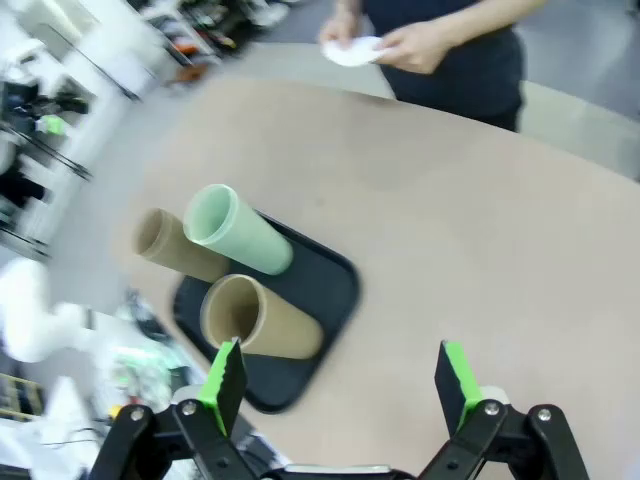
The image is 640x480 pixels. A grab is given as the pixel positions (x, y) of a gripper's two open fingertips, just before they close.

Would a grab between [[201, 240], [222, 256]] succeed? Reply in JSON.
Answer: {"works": false, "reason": "finger_hits_object"}

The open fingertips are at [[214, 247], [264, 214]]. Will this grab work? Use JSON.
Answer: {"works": false, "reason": "finger_hits_object"}

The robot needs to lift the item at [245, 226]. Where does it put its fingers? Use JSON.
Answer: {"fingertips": [[216, 256], [249, 199]]}

